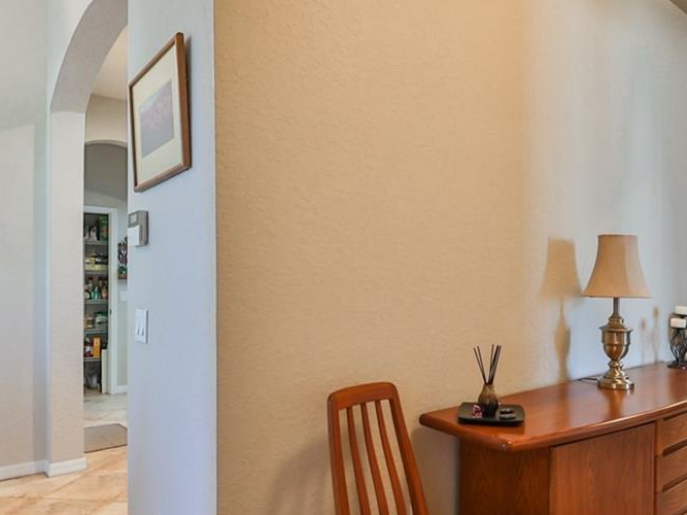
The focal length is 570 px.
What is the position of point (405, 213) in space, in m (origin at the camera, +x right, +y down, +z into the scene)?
(0.22, -0.14, 1.90)

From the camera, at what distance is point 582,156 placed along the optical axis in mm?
2694

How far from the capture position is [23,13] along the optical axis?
3.76 m

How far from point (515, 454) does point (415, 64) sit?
135cm

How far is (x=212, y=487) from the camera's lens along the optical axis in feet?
4.88

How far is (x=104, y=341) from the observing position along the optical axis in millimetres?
6929

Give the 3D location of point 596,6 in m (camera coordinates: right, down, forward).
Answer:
(1.29, -1.26, 2.83)

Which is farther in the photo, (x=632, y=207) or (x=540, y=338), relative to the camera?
(x=632, y=207)

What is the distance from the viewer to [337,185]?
1.72 metres

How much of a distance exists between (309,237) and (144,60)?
94 centimetres

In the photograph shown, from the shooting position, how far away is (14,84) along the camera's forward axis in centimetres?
373

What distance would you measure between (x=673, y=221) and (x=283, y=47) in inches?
111

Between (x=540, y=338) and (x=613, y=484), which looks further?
(x=540, y=338)

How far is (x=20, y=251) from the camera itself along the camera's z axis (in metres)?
3.76

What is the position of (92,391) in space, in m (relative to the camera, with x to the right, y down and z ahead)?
(-3.02, 1.64, 6.97)

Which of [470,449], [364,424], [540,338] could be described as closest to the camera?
[364,424]

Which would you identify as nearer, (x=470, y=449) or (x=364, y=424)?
(x=364, y=424)

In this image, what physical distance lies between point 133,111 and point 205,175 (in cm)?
75

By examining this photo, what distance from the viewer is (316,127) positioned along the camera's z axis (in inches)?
66.2

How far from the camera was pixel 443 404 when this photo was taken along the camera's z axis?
2004 mm

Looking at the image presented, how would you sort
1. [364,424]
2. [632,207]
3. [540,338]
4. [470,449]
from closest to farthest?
1. [364,424]
2. [470,449]
3. [540,338]
4. [632,207]

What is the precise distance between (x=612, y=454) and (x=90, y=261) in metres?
6.56

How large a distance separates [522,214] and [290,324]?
124 cm
